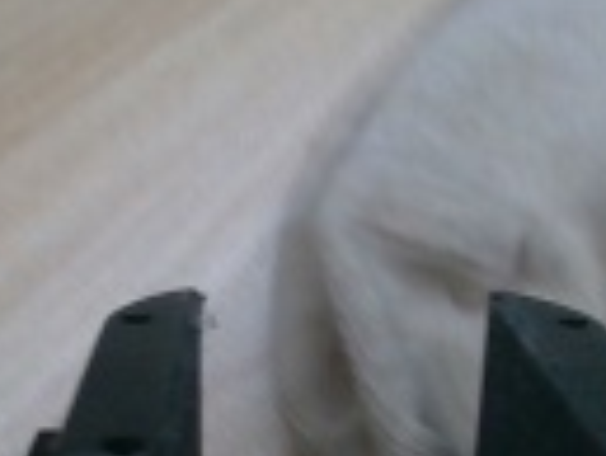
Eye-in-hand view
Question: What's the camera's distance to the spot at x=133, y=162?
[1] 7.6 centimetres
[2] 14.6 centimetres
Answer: 2

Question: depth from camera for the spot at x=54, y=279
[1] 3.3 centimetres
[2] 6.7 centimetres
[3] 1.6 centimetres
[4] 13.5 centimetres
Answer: 4

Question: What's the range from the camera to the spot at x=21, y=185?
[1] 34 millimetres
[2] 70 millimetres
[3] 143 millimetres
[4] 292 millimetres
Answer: 3

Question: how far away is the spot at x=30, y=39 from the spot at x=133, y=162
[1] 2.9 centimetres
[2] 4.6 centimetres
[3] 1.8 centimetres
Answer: 1

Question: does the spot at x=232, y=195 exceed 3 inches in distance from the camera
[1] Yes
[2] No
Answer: 1

